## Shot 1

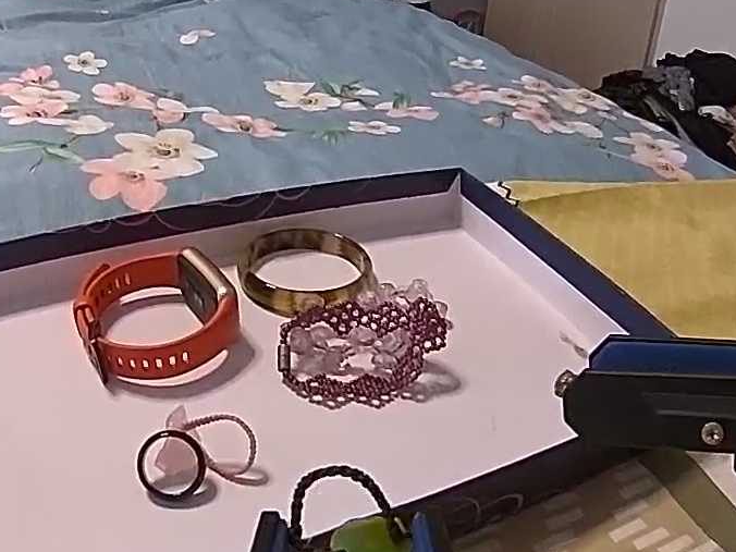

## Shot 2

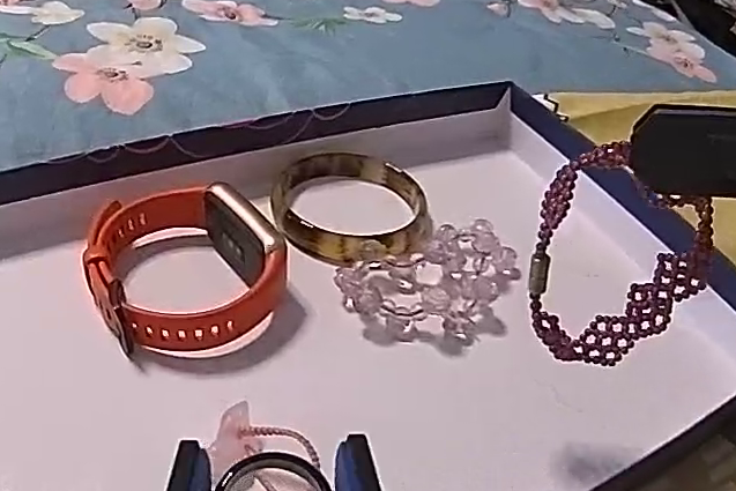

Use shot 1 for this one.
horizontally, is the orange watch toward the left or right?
Left.
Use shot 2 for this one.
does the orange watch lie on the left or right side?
Left.
